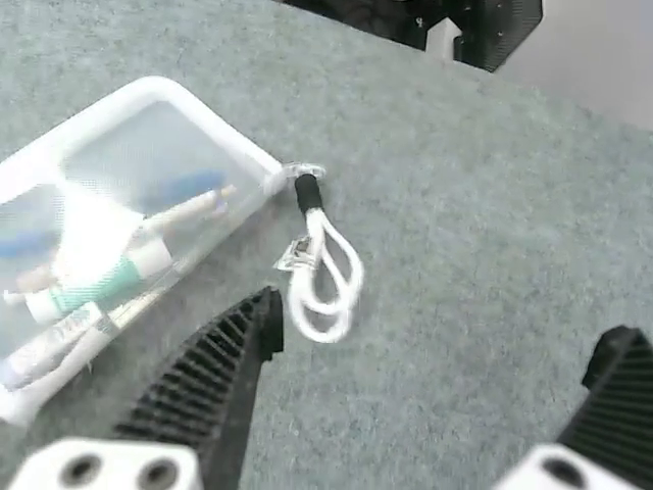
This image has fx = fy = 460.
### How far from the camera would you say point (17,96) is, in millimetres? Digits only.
332

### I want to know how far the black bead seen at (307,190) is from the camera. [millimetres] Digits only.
344

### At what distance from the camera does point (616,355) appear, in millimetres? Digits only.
101

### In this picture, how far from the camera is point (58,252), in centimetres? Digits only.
29.8

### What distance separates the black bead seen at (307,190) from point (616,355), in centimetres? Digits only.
26.1

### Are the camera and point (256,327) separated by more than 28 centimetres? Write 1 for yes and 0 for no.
0

